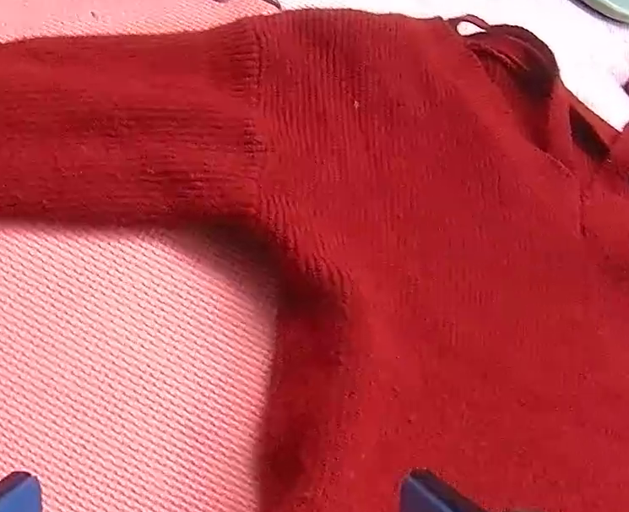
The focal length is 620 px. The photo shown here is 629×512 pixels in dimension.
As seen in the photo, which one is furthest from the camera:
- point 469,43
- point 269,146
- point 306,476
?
point 469,43

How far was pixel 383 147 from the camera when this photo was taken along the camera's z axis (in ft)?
1.362

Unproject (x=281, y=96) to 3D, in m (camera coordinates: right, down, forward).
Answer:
(-0.019, -0.104, 0.397)

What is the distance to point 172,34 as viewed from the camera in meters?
0.405

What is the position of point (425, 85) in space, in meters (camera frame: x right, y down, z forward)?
(0.083, -0.124, 0.439)

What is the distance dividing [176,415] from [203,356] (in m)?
0.036

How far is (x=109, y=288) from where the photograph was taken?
33.8 centimetres

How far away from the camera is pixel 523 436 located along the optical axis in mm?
364

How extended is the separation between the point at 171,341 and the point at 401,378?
13.2 centimetres

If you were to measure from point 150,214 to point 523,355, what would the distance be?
24.9cm

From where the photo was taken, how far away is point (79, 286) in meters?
0.333

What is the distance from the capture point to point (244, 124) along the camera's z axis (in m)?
0.374

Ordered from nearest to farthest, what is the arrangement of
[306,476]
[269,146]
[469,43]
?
1. [306,476]
2. [269,146]
3. [469,43]

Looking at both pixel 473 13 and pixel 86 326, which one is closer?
pixel 86 326

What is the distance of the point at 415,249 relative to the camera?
1.279 feet

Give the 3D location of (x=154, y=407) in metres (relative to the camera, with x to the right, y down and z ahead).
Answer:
(-0.085, 0.081, 0.319)

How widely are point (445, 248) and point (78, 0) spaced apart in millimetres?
321

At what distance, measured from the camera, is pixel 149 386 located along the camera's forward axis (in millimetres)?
323

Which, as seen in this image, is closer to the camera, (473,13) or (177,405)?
(177,405)

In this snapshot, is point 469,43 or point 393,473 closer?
point 393,473

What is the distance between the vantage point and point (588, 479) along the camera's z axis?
0.366 metres

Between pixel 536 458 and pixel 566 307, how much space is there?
0.108m

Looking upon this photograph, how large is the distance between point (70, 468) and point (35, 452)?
0.069 feet
